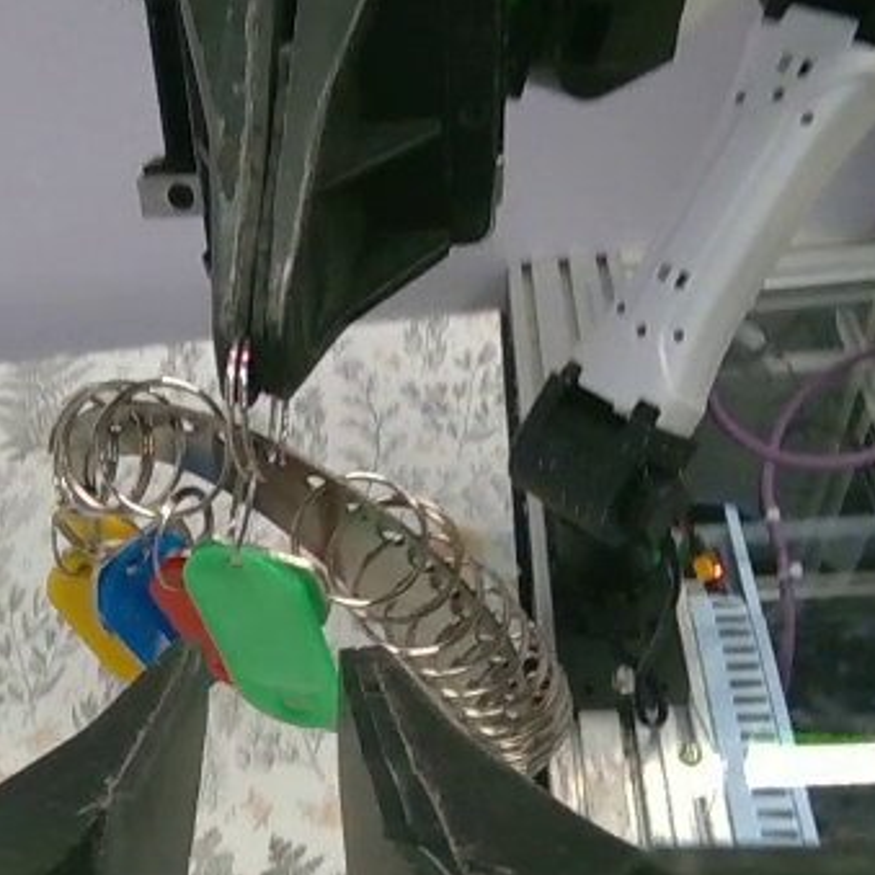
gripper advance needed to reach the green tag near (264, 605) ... 13 mm
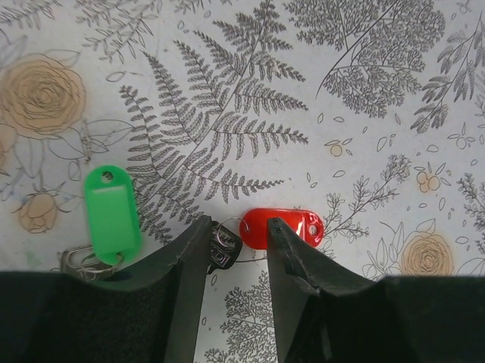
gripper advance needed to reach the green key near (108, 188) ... 10 mm
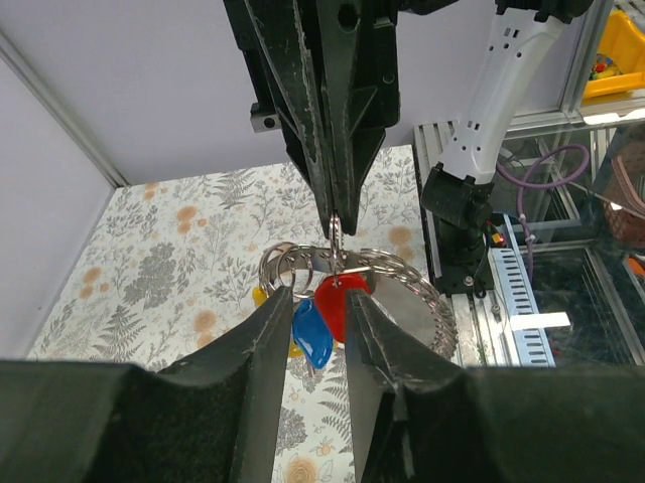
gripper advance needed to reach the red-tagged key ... 6 mm
